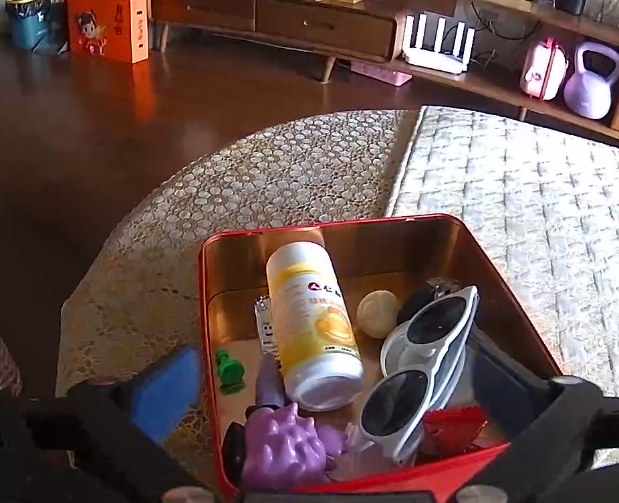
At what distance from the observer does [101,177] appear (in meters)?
1.404

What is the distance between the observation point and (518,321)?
28.2 cm

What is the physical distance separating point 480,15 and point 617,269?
1.729 m

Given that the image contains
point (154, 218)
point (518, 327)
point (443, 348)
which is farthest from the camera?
point (154, 218)

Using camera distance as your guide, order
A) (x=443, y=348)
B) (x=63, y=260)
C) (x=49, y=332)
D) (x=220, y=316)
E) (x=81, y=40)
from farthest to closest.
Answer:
(x=81, y=40) → (x=63, y=260) → (x=49, y=332) → (x=220, y=316) → (x=443, y=348)

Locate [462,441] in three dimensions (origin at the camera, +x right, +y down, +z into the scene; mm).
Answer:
(78, 98, 236)

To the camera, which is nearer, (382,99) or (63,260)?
(63,260)

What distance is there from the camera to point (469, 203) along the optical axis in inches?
18.68

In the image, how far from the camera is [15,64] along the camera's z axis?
215.0 centimetres

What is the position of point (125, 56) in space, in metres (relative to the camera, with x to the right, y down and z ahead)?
(-0.854, -0.881, 2.065)

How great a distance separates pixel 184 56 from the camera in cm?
216.4

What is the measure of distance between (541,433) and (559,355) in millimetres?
296

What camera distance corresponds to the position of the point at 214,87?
190.4 cm

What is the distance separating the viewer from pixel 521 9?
145.4 centimetres

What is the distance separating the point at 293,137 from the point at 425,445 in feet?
1.341

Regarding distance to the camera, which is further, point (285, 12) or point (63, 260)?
point (285, 12)

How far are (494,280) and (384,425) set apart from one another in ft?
0.411

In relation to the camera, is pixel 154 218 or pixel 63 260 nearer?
pixel 154 218

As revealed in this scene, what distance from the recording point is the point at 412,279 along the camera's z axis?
37.3 centimetres

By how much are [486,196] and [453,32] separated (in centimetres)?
153.6

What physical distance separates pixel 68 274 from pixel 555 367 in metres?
1.103

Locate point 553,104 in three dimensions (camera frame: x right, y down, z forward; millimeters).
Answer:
(863, -519, 1578)

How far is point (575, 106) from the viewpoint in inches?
60.06
